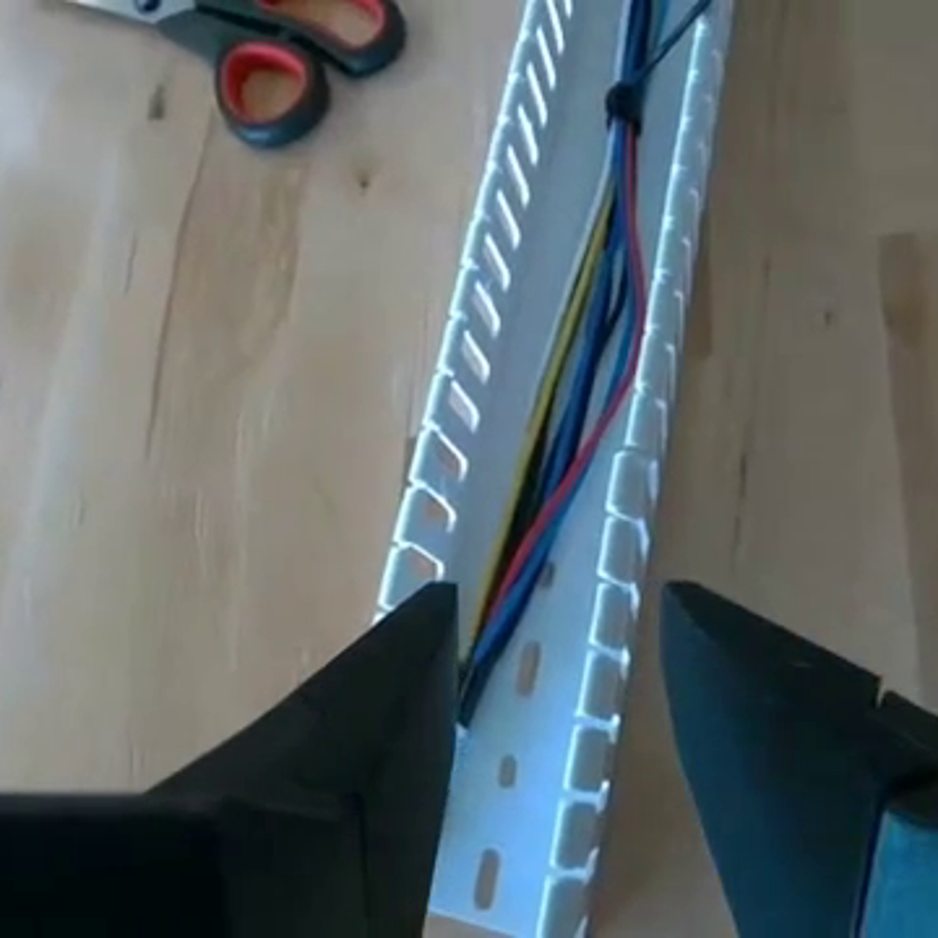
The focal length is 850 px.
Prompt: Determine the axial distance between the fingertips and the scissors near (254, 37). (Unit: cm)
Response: To be level with the scissors near (254, 37), the gripper must still advance 24.7 cm.

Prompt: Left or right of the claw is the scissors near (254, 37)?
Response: In this image, the scissors near (254, 37) sits on the gripper's left.

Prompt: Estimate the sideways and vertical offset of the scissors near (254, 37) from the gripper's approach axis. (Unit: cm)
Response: The sideways and vertical offset from the gripper's axis to the scissors near (254, 37) is 9.3 cm left and 10.2 cm up.

